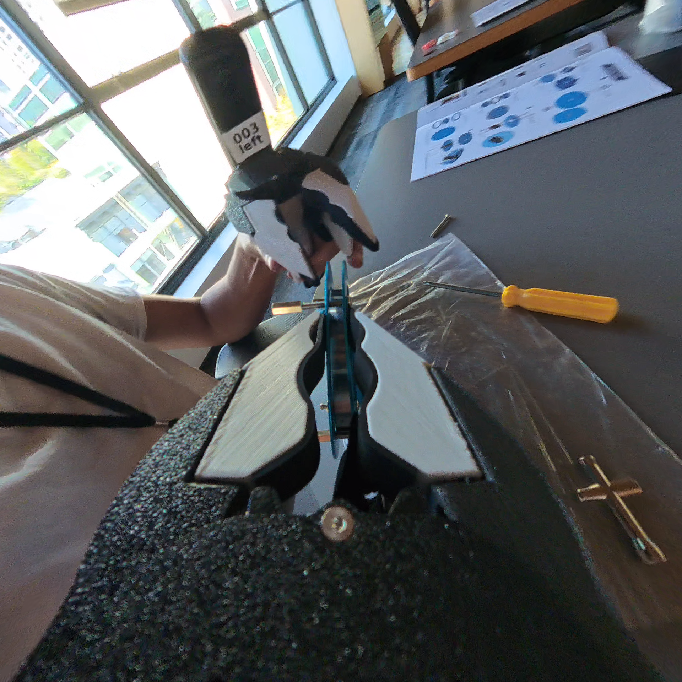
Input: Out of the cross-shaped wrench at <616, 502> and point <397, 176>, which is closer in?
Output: the cross-shaped wrench at <616, 502>
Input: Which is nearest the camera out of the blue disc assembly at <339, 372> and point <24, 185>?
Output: the blue disc assembly at <339, 372>
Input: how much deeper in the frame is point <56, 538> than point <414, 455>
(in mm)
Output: around 161 mm
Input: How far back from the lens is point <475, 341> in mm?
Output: around 233 mm
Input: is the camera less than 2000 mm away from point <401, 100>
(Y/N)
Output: N
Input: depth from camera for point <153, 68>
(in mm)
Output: around 1810 mm
